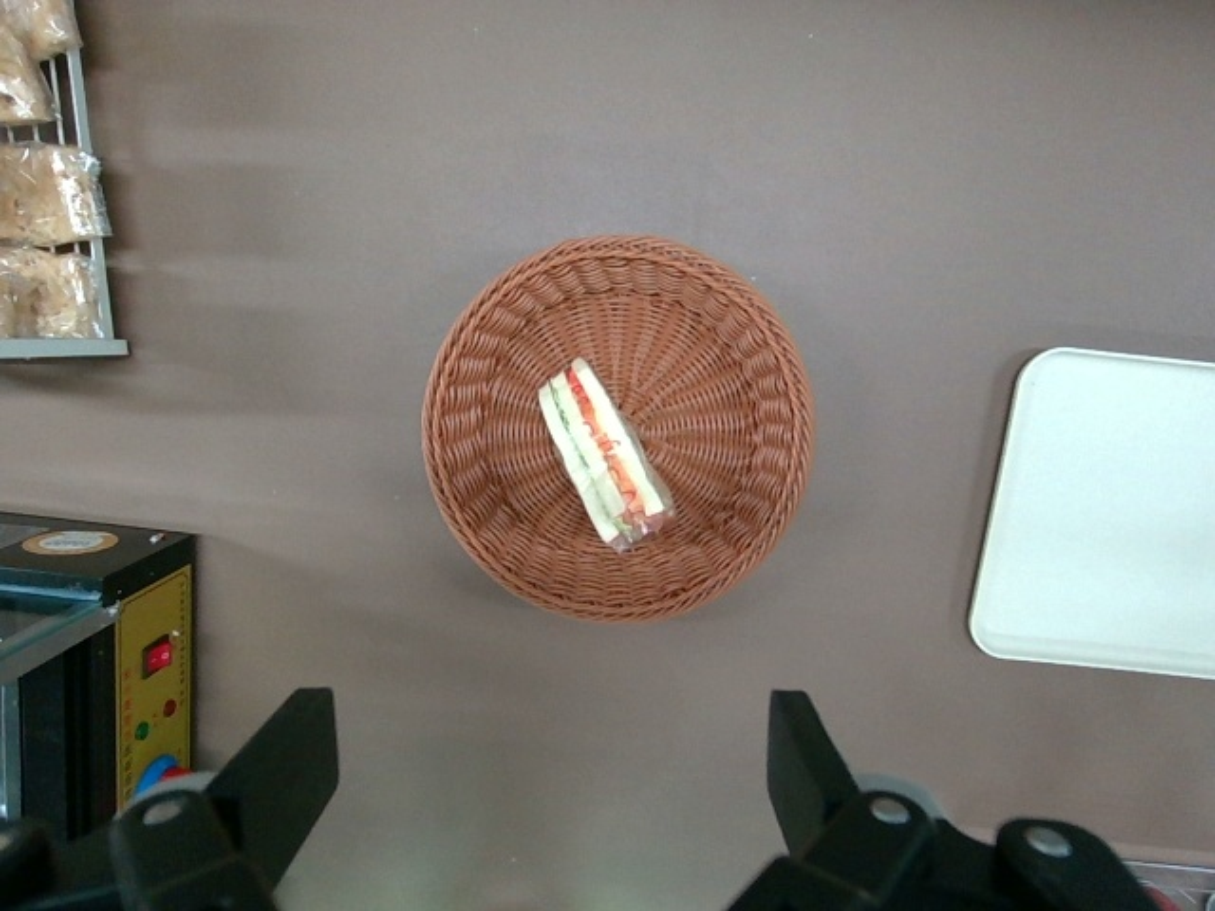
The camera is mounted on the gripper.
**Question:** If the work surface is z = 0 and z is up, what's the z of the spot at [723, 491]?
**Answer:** 1.7 cm.

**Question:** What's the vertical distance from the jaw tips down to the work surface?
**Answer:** 45.2 cm.

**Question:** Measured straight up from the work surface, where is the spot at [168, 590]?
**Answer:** 4.6 cm.

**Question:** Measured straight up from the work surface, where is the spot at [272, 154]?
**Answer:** 0.0 cm.

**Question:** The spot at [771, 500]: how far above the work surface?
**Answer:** 4.9 cm.

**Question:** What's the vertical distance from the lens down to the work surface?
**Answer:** 60.4 cm.

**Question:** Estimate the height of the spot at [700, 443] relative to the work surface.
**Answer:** 1.6 cm.

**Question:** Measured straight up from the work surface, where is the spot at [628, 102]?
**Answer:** 0.0 cm.

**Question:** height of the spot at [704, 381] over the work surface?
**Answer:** 1.7 cm.

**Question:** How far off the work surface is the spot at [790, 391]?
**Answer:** 5.9 cm.

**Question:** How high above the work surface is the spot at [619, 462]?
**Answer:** 10.4 cm.

